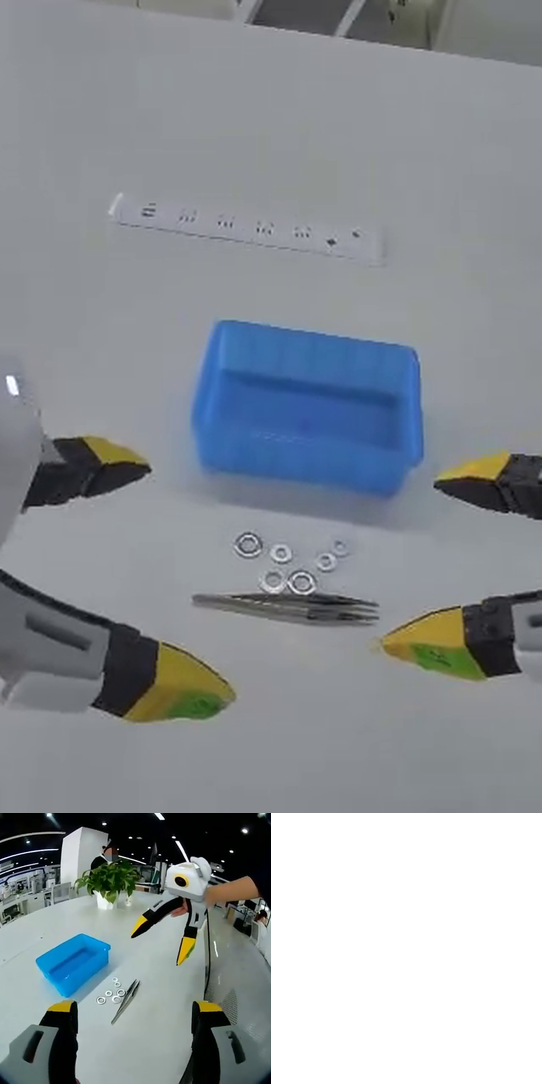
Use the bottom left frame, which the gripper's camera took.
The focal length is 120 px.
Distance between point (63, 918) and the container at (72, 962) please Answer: Around 41.0 cm.
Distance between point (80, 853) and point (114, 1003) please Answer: Around 340.2 cm.
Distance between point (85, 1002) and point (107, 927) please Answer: Around 35.7 cm.
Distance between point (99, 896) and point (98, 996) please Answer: Around 65.0 cm.
